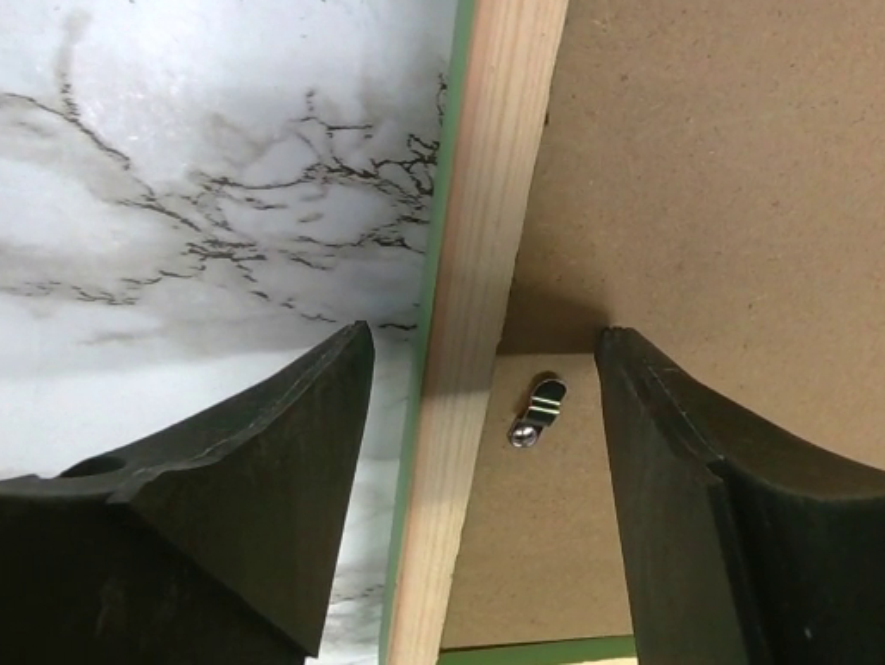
The small metal turn clip at pixel column 539, row 409 on the left side of the tool? Answer yes or no.
no
